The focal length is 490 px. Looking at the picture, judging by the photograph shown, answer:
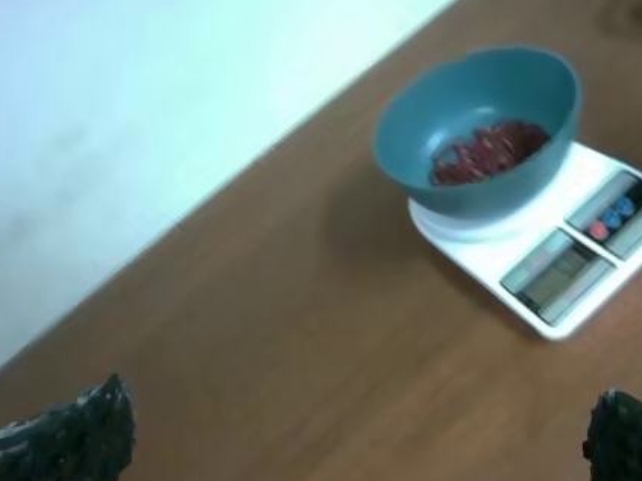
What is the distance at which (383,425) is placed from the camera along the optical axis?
0.38 metres

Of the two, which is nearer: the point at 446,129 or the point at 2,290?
the point at 446,129

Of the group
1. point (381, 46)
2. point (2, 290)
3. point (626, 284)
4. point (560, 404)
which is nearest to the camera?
point (560, 404)

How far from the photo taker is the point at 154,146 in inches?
25.17

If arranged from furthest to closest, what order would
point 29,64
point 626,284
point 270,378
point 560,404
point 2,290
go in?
point 2,290 > point 29,64 > point 270,378 > point 626,284 > point 560,404

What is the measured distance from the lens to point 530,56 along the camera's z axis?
1.317ft

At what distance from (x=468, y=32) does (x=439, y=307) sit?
1.390ft

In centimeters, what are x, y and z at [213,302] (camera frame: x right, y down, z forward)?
(-11.7, 6.9, 55.9)

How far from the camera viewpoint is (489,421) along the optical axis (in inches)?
13.29

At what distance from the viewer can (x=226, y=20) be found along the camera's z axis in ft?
1.97

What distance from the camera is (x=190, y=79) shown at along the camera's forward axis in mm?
618

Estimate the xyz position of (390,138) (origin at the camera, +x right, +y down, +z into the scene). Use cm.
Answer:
(6.3, -9.1, 43.7)

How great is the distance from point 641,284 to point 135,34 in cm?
56.3

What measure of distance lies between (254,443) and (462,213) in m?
0.26

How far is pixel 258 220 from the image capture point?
2.011 feet

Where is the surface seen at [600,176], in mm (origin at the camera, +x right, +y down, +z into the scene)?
(231, -53, 386)

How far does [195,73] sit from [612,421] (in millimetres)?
616

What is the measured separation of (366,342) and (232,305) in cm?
17.6

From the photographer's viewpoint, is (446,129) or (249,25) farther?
(249,25)

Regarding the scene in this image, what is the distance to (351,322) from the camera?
0.45m

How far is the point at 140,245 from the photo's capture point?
2.297ft

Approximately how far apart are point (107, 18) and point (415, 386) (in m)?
0.49
